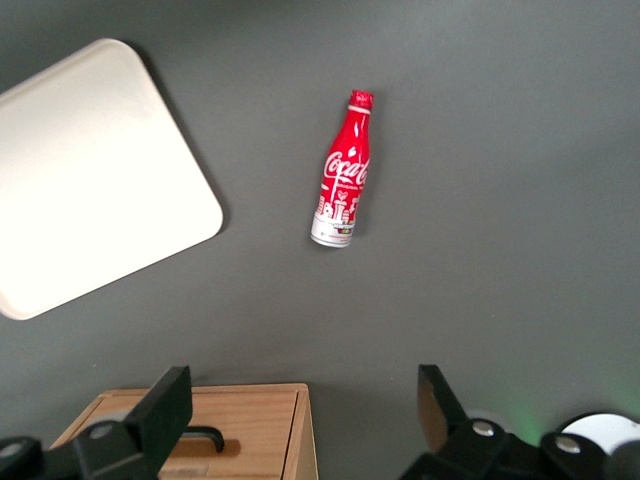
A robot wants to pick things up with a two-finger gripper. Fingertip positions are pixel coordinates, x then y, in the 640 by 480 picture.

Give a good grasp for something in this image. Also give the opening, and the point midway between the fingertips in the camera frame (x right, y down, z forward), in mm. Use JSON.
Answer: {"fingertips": [[317, 163], [373, 176]], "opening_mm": 72, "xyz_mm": [26, -88, 480]}

